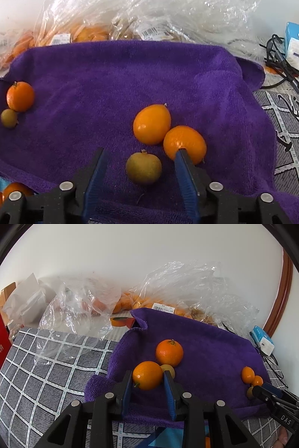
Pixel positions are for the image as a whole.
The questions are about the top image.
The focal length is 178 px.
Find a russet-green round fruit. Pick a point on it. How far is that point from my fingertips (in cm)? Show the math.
Where the fingertips would meet: pixel (142, 156), depth ~ 12.9 cm
Russet-green round fruit: pixel (144, 168), depth ~ 12.3 cm
Ahead = object depth - fingertip depth = 12.3 - 12.9 = -0.6 cm
Right of the fingertips ~ 0.1 cm
Down from the fingertips ~ 0.8 cm
Total distance = sqrt(ahead**2 + right**2 + down**2) = sqrt((-0.6)**2 + 0.1**2 + 0.8**2) = 1.0 cm
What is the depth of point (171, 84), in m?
0.21
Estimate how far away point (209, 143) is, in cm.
15.0
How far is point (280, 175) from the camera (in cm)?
11.4
